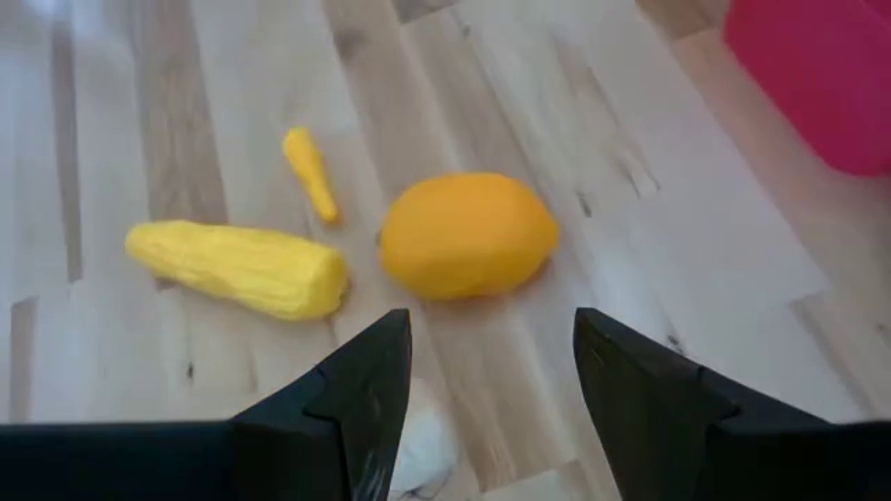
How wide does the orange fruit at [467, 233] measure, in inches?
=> 2.0 inches
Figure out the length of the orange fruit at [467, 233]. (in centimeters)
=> 7.5 centimeters
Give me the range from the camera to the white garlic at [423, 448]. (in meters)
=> 0.165 meters
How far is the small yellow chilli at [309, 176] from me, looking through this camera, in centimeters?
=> 23.9 centimeters
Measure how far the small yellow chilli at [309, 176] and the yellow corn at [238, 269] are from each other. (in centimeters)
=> 6.4 centimeters
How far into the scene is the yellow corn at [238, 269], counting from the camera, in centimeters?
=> 20.1 centimeters
